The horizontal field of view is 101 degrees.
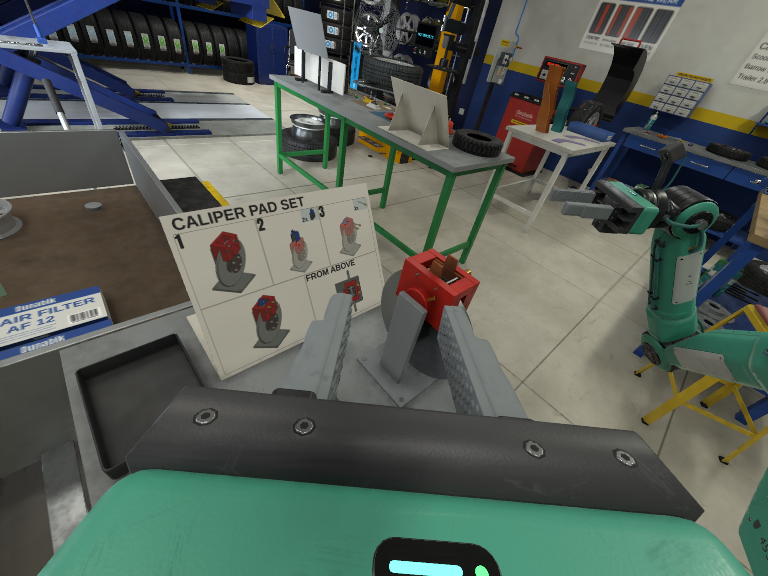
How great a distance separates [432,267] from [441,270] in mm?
18

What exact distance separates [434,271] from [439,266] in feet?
0.049

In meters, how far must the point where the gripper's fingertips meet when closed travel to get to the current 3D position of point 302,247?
0.531

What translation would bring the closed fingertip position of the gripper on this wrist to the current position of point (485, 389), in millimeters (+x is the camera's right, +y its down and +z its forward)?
(27, 19, -60)

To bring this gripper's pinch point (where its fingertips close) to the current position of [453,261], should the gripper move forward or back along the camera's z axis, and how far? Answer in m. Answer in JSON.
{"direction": "forward", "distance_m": 0.365}

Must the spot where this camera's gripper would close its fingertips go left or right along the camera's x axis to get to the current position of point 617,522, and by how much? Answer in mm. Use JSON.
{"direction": "right", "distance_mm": 35}

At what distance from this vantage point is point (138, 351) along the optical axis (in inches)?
22.62

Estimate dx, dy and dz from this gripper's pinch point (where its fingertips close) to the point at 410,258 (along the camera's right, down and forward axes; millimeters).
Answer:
(39, -65, 376)

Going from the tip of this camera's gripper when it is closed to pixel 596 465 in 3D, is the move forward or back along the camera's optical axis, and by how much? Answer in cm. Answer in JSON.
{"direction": "back", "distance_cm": 9.7}

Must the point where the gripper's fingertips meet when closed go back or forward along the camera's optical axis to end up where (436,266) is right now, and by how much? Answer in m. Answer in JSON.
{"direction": "forward", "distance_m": 0.344}

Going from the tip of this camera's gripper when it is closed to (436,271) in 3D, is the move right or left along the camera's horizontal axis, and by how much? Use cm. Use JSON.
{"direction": "right", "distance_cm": 7.9}

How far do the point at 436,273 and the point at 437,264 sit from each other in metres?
0.016

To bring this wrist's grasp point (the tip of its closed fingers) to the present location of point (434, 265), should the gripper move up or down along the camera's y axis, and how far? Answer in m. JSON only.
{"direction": "up", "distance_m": 0.051}

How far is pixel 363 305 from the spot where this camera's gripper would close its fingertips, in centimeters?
61.8

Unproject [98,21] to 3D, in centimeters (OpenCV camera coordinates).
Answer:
(-414.5, -386.9, 458.1)

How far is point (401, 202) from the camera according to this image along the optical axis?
122.61 inches

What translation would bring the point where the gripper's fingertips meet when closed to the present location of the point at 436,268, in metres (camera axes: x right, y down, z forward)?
(0.079, -0.046, 0.346)

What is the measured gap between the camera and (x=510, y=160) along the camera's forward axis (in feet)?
6.358

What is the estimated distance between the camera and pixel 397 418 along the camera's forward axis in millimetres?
73

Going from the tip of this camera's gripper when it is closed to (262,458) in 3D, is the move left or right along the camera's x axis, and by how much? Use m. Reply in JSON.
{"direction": "left", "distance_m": 0.029}
